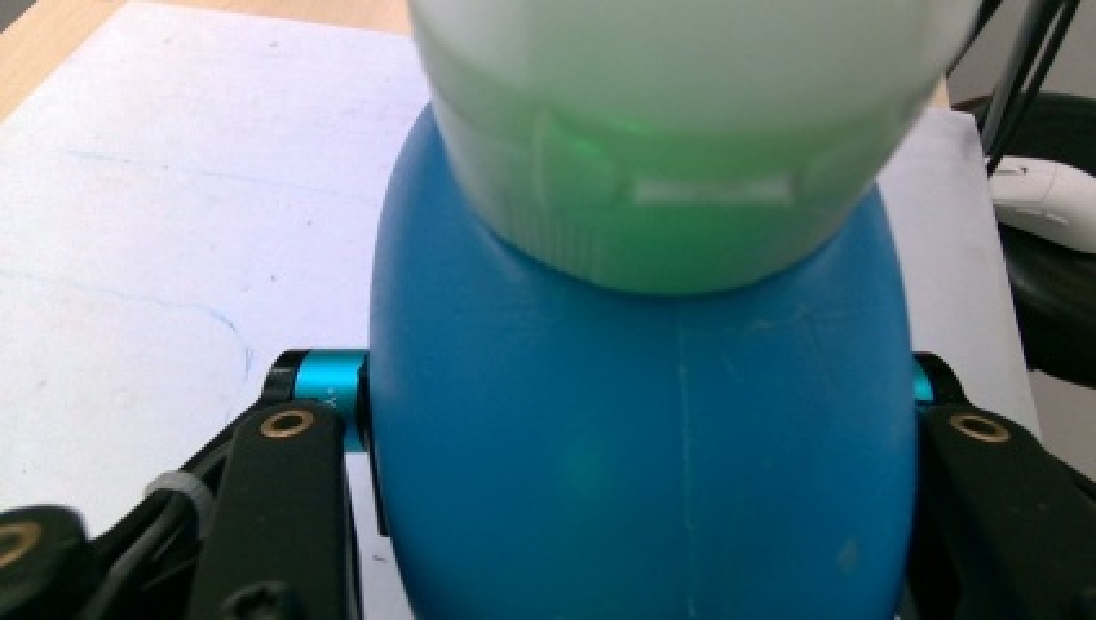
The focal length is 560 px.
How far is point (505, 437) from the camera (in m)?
0.065
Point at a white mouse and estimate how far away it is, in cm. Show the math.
Position in the image: (1040, 189)
Edges: (1037, 234), (1055, 164)
Size in pixels = √((1055 − 1037)² + (234 − 164)²) = 72 px
Physical size ≈ 5.4 cm
Depth = focal length × physical size ÷ size in pixels = 560 × 5.4 ÷ 72 = 42.0 cm
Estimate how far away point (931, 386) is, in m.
0.088
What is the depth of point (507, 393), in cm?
6.6
